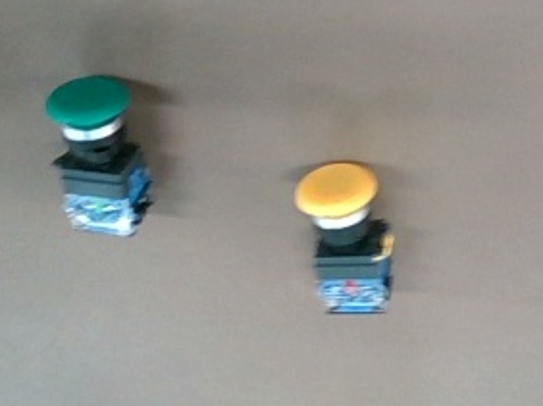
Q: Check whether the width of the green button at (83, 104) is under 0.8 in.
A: No
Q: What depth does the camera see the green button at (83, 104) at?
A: 354 mm
